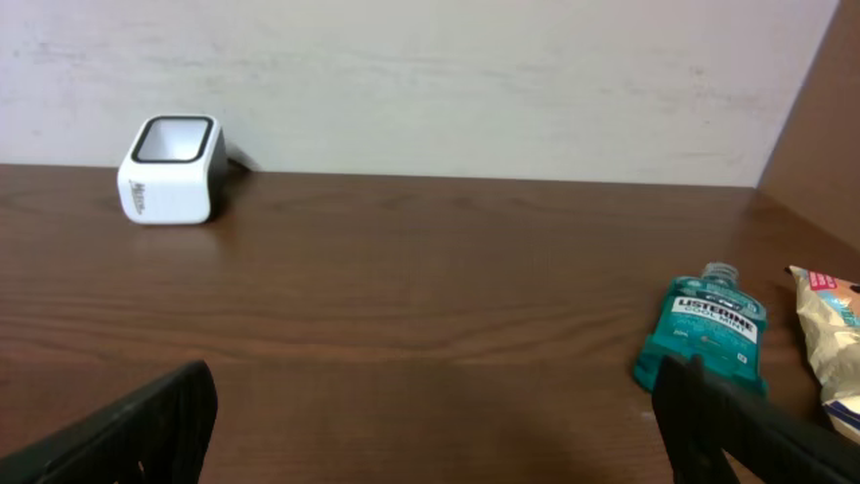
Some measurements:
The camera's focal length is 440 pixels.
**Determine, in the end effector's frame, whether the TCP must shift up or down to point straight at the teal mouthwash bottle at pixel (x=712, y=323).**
down

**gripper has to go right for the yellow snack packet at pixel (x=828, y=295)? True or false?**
true

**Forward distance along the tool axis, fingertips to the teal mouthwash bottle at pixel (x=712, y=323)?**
20.1 cm

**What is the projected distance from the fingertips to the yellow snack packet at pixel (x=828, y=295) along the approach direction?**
24.2 cm

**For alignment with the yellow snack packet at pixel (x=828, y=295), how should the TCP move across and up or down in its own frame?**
33.7 cm to the right / 12.2 cm down

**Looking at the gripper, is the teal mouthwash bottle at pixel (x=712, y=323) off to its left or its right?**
right

